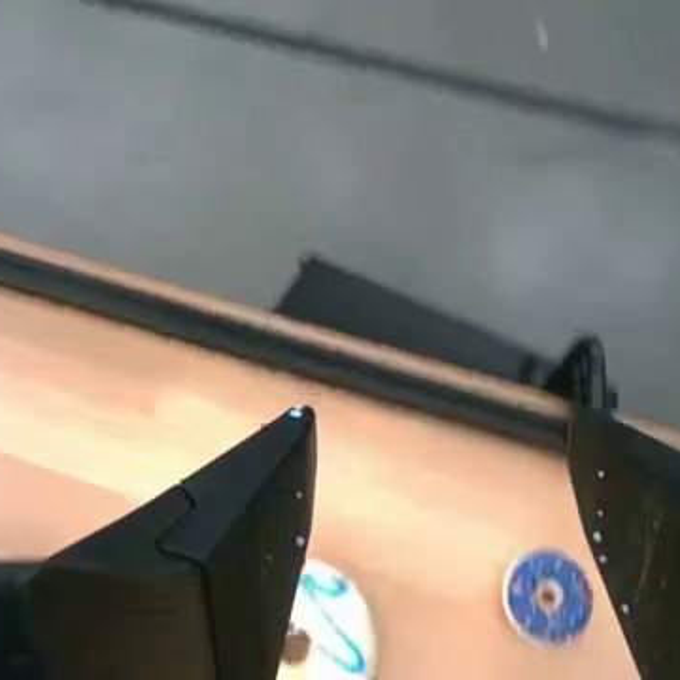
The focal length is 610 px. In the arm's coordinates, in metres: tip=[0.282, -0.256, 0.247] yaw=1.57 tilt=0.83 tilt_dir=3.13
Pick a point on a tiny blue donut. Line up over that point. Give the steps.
Tiny blue donut: at (544, 588)
Going straight down, the gripper lands at: (406, 586)
Error right in the picture ≈ 0.077 m
Error up in the picture ≈ -0.002 m
Picture right, in the arm's axes = (cos(yaw), sin(yaw)) = (cos(1.57), sin(1.57)) = (0.001, 1.000)
Picture up, in the arm's axes = (-sin(yaw), cos(yaw)) = (-1.000, 0.001)
Move = error right · picture right + error up · picture up = 0.077 · (0.001, 1.000) + (-0.002) · (-1.000, 0.001) = (0.002, 0.077) m
New position = tip + move = (0.282, -0.256) + (0.002, 0.077) = (0.284, -0.179) m
Distance to move = √(0.002² + 0.077²) = 0.077 m
Lined up to begin with (within 0.02 m)? 0.077 ≥ 0.02, so no
